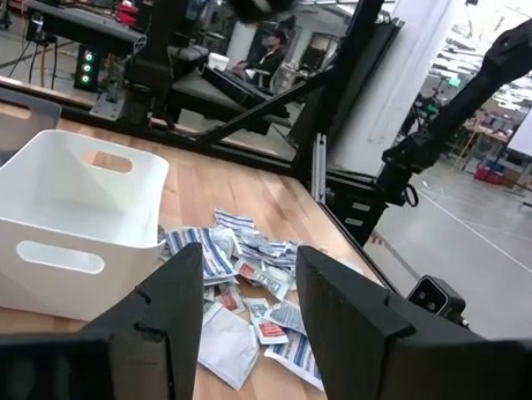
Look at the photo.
The white bin located at (67, 247) closer than 8 cm to the fingertips?
Answer:
nope
